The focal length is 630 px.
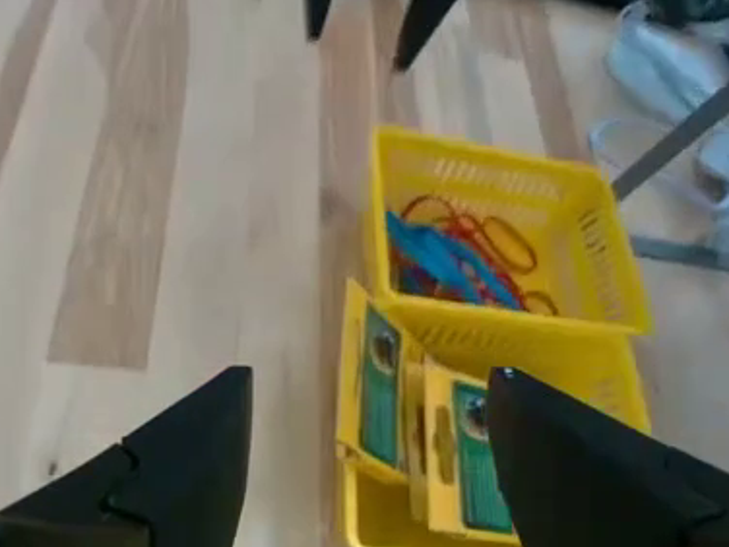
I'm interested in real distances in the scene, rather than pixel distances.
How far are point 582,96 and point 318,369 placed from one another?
1.154 feet

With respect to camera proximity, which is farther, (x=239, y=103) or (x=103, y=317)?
(x=239, y=103)

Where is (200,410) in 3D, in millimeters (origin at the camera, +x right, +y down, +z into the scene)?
(-22, 19, 83)

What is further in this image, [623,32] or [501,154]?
[623,32]

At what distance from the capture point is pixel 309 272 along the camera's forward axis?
0.355 meters

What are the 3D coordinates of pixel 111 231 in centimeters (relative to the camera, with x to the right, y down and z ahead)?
(-13.5, -2.2, 32.5)

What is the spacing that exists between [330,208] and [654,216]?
0.255 m

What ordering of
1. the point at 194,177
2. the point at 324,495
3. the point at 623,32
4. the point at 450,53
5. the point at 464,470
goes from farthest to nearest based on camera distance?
the point at 623,32 → the point at 450,53 → the point at 194,177 → the point at 324,495 → the point at 464,470

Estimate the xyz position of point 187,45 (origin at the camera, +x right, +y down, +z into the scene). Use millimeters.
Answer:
(-119, -152, 415)

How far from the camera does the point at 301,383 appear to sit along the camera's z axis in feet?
1.046

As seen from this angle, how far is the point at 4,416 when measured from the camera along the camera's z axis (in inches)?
10.27

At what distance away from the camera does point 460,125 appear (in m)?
0.465

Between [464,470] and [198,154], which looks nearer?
[464,470]

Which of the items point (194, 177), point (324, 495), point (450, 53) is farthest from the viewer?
point (450, 53)

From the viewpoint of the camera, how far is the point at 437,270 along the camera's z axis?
338 millimetres

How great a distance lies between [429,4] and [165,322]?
0.192 metres

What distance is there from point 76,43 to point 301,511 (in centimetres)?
31.1

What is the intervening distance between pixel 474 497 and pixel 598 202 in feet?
0.691

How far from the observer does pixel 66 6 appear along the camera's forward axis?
0.396 metres

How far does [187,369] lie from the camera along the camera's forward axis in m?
0.301

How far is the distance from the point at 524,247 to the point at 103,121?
0.273 meters

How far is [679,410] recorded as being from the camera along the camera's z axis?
0.397m

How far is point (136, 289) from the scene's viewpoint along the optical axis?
31.4 centimetres
